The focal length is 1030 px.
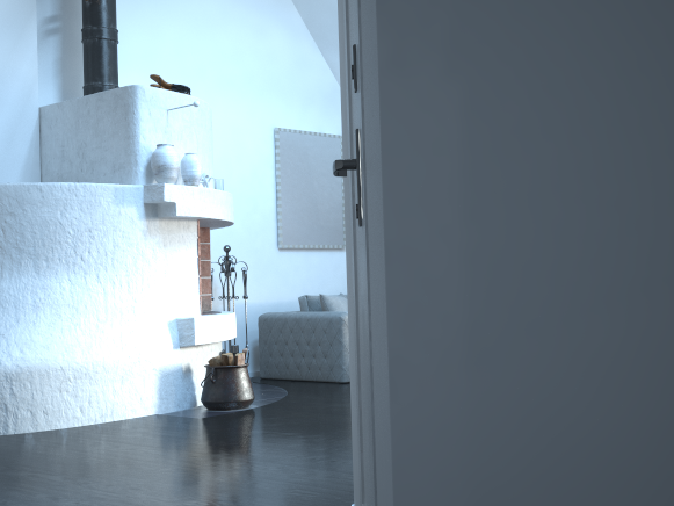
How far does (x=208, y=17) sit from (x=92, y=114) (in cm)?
240

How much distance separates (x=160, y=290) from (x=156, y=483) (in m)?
2.84

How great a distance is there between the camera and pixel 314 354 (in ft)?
29.7

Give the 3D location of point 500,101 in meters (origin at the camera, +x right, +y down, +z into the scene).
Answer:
(0.23, -0.21, 1.44)

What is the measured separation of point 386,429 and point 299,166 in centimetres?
876

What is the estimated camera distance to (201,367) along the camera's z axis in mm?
7638

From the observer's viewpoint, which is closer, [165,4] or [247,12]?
[165,4]

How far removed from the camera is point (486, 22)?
145 centimetres

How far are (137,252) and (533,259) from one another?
236 inches

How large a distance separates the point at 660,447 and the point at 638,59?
0.49 meters

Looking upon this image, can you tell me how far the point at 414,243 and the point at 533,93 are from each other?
0.95 feet

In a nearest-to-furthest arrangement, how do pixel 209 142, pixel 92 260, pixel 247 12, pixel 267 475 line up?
1. pixel 267 475
2. pixel 92 260
3. pixel 209 142
4. pixel 247 12

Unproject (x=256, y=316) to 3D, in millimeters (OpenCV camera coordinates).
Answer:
(-766, 605, 9866)

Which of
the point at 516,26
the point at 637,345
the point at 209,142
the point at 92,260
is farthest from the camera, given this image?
the point at 209,142

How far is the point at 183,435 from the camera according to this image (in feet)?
19.8

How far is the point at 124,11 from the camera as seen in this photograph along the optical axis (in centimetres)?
889

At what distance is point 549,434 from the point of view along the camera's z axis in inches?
54.5

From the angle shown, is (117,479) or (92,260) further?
(92,260)

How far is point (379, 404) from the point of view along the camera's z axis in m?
1.87

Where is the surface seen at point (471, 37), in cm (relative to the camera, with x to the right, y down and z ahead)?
(19, -31, 147)

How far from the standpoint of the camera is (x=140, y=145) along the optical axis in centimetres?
727

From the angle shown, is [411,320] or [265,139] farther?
[265,139]

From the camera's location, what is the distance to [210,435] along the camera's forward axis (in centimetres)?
600
